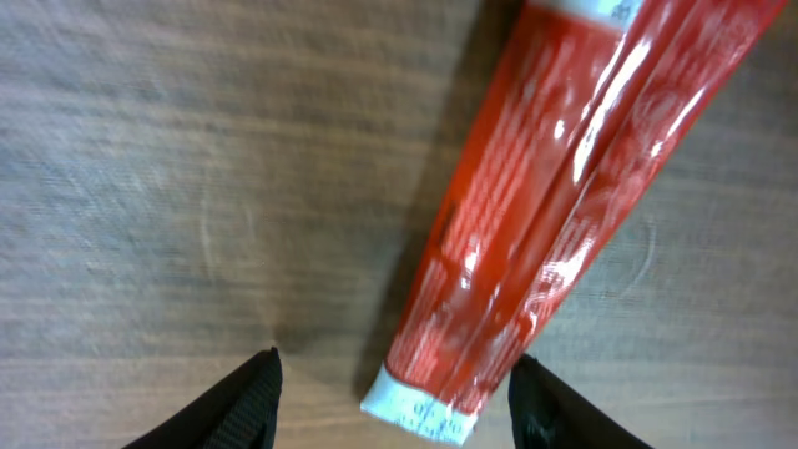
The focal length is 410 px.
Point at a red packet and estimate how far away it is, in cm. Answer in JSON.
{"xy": [616, 66], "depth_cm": 5.5}
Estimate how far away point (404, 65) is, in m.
0.062
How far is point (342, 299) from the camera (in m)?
0.093
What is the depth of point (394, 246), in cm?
8.5
